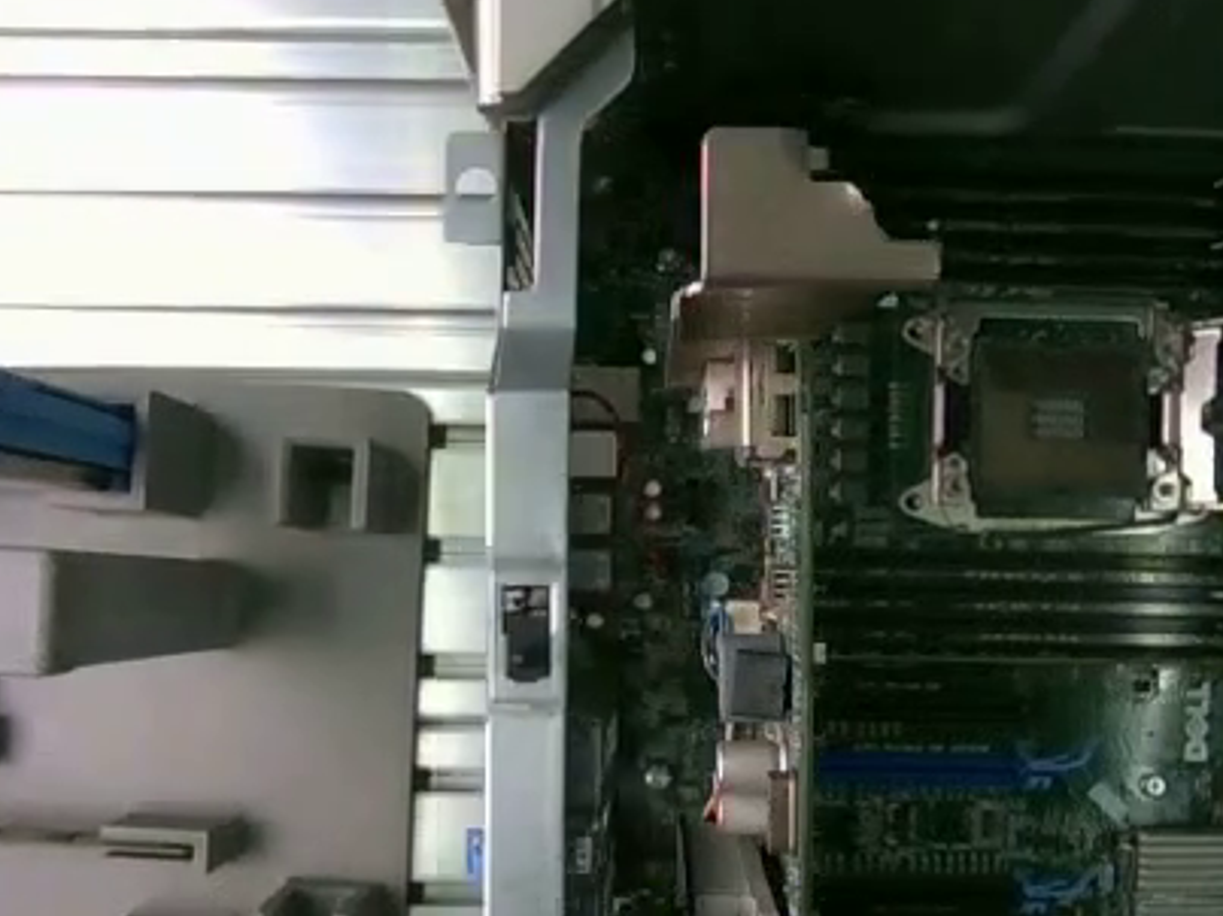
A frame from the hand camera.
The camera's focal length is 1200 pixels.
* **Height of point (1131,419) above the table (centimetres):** 1.9
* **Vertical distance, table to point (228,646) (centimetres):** 0.0
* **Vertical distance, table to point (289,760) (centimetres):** 0.0
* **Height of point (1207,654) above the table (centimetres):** 1.8
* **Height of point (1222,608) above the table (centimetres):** 1.7
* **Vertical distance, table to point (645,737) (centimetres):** 1.5
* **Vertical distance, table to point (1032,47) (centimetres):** 7.8
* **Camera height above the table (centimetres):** 41.0
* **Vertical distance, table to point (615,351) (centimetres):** 2.0
